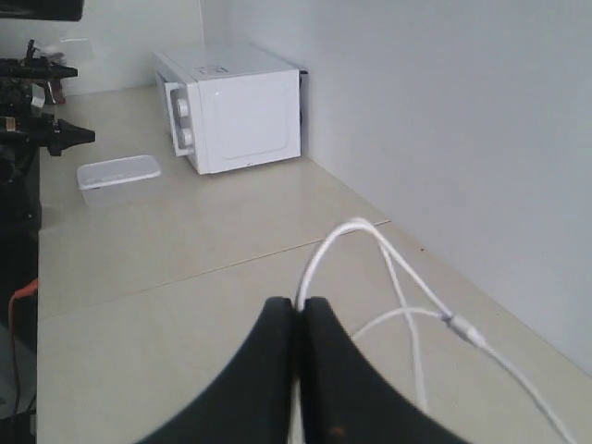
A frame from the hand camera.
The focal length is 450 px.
Query: Check whether point (332, 306) lies at a greater depth than point (387, 367). Write 1 for yes and 0 for no.
Result: 1
Query: which one closer to camera, point (20, 183) or point (277, 29)?
Result: point (20, 183)
Query: Under 60 centimeters from the camera, point (419, 137)? Write 1 for yes and 0 for no.
Result: 0
Query: How far is point (84, 274) from where the picture was taken in cm?
Result: 85.5 centimeters
Query: please estimate depth for point (21, 296)
Give it in cm.
Result: 90.2 centimeters
